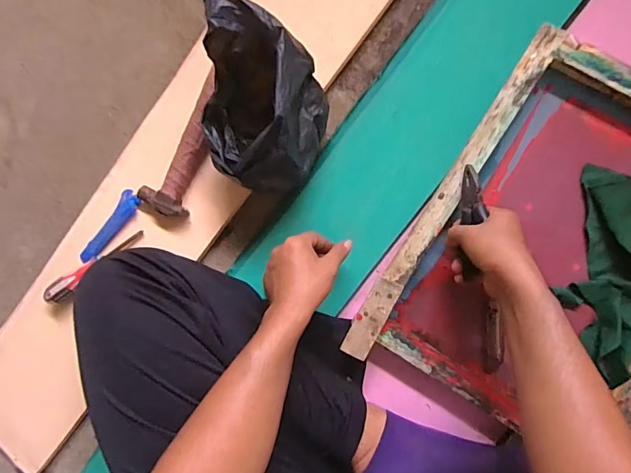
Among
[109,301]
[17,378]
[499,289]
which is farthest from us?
[17,378]

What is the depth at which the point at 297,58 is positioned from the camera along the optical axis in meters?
0.53

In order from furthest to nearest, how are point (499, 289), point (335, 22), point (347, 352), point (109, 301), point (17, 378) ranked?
point (17, 378)
point (335, 22)
point (347, 352)
point (109, 301)
point (499, 289)

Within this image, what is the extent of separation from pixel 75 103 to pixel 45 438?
53.3 centimetres

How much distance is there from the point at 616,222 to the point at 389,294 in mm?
302

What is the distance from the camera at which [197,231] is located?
2.208 ft

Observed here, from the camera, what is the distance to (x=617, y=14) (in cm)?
58.2

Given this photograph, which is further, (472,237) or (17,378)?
(17,378)

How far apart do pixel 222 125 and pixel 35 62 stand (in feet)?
1.29

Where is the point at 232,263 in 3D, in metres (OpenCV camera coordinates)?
(-0.126, 0.043, 0.680)

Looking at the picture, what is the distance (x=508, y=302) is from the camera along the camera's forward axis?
45.7 centimetres

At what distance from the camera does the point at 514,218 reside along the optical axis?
20.13 inches

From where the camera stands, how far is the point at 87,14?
74.5 centimetres

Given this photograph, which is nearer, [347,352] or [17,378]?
[347,352]

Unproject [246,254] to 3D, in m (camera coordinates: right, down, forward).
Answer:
(-0.102, 0.029, 0.668)

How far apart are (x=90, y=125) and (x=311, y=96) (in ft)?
1.23

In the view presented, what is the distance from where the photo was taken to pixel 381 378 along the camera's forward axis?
611 millimetres

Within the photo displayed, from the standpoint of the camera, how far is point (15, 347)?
702 mm

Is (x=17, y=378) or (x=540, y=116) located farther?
(x=17, y=378)

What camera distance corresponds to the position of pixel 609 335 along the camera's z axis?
0.54 meters

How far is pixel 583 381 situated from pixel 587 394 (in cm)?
1.2

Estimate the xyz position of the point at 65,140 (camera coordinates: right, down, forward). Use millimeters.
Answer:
(-397, -150, 728)

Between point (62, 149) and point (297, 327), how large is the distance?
50.6 cm
